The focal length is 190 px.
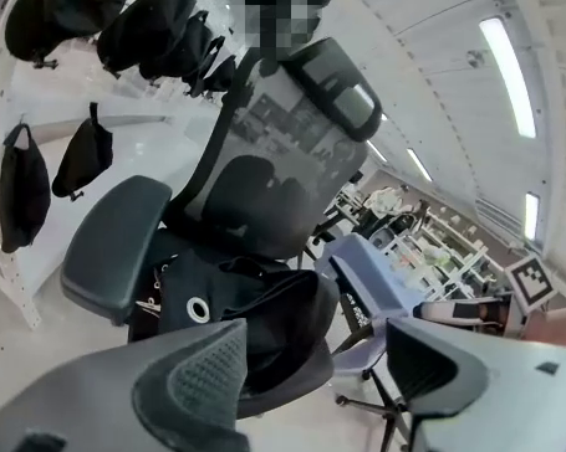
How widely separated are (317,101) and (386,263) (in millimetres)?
964

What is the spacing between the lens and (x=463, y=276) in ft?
9.05

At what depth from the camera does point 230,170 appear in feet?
1.64

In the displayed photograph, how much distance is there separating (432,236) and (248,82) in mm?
5072

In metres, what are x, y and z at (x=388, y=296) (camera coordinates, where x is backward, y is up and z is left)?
(-0.695, -0.310, -0.449)

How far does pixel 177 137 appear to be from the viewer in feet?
6.08

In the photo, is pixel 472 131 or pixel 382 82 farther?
pixel 382 82

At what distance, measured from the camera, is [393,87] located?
9.331ft

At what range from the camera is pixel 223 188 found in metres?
0.51

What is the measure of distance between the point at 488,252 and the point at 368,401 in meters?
4.28

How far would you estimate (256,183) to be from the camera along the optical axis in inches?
21.47

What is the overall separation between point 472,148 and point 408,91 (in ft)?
5.32

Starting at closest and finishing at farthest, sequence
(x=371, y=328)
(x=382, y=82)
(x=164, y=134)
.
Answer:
(x=371, y=328) → (x=164, y=134) → (x=382, y=82)

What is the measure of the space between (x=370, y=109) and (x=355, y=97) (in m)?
0.07

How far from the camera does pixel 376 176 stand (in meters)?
5.41

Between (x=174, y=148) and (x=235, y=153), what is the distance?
63.85 inches

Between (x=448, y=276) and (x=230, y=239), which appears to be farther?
(x=448, y=276)

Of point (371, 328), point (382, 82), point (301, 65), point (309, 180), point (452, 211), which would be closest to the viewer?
point (301, 65)

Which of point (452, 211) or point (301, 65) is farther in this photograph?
point (452, 211)

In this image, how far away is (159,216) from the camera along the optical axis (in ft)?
0.93

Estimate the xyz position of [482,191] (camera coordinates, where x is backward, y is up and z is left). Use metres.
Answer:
(-2.729, 0.826, -4.379)

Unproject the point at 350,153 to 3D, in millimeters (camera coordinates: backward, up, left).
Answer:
(-630, 271, -238)

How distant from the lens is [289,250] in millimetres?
724
